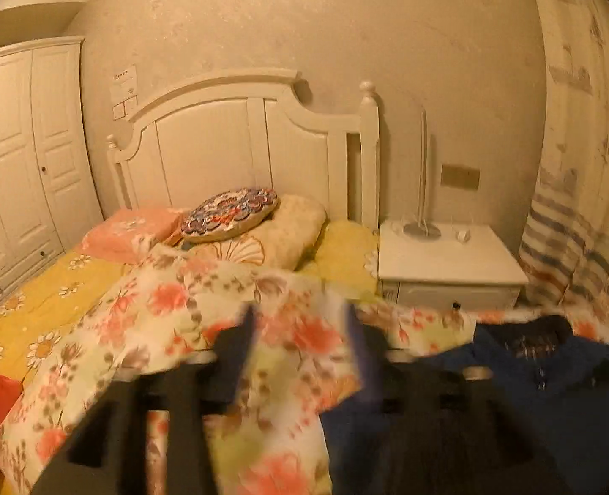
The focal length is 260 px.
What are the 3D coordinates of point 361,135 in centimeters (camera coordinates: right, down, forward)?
(20.8, -40.6, 87.4)

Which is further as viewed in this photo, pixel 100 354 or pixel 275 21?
pixel 275 21

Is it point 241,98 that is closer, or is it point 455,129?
point 455,129

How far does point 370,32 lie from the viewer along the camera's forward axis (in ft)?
2.33

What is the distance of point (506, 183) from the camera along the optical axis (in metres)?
0.82

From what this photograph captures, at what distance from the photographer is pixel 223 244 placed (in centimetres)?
77.6

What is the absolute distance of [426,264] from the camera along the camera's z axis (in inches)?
28.99

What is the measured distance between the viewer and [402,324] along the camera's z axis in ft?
1.17

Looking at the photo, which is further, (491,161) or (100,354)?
(491,161)

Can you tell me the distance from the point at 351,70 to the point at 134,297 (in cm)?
98.5

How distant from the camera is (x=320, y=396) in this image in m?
0.27

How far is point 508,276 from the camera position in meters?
0.63

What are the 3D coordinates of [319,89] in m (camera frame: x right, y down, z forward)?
(0.059, -0.609, 0.879)

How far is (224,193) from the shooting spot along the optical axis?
988 mm

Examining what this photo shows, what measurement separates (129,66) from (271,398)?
5.662ft

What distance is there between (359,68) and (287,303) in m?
0.89

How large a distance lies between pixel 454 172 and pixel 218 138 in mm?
1001

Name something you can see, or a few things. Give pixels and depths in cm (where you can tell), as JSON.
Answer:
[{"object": "round cushion", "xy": [230, 212], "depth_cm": 82.8}, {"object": "striped curtain", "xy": [573, 226]}, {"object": "white nightstand", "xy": [446, 261], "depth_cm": 73.9}, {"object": "floral quilt", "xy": [166, 304], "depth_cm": 33.6}, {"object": "jacket", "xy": [555, 393]}, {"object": "wardrobe", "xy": [10, 168]}]
